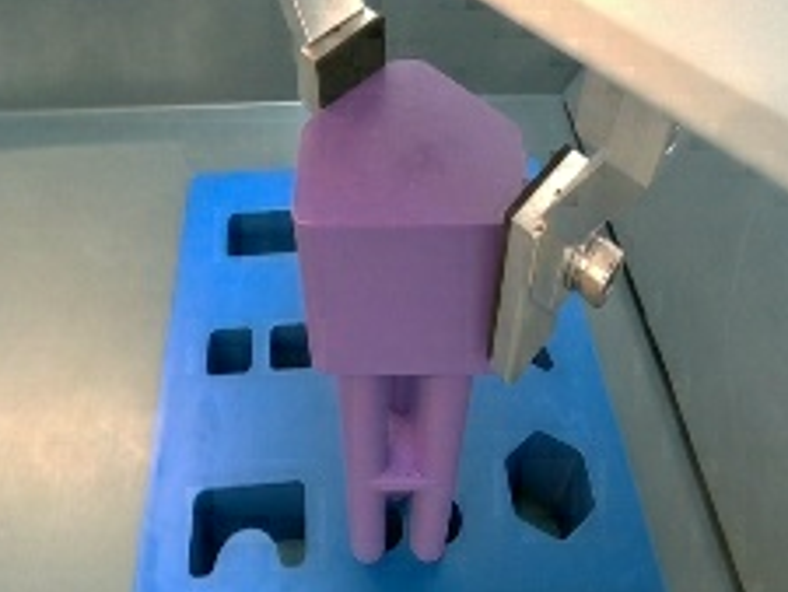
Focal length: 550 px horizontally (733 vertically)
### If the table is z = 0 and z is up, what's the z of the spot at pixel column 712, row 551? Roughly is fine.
0 cm

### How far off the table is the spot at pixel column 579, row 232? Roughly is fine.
20 cm

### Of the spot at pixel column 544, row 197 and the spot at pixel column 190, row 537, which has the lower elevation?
The spot at pixel column 190, row 537

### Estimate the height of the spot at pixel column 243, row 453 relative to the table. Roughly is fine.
5 cm

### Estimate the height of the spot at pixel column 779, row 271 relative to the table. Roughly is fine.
7 cm

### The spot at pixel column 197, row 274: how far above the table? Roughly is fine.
5 cm

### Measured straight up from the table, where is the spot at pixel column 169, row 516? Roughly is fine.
5 cm

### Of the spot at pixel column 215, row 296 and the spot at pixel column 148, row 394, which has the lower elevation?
The spot at pixel column 148, row 394

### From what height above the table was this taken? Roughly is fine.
27 cm

